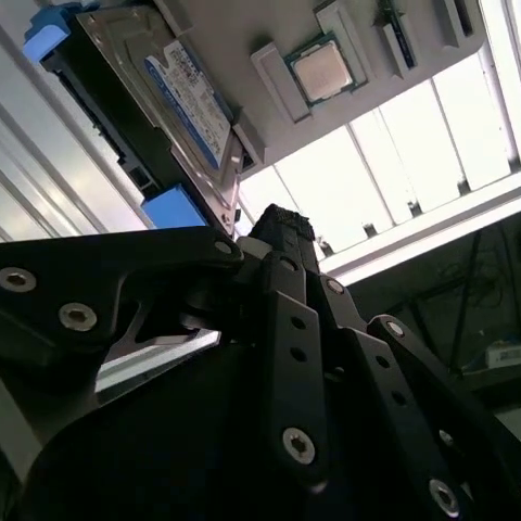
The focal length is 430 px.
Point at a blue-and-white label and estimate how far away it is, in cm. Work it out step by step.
Location: (181, 81)
Opposite edges: (166, 59), (225, 147)
Size in the image = sqrt((225 - 166)^2 + (147 - 59)^2) = 106 px
Real size: about 5.4 cm
Depth = focal length * real size / size in the image = 430 * 5.4 / 106 = 21.9 cm
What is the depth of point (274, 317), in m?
0.09
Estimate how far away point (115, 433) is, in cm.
6.2
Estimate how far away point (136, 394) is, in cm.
7.0
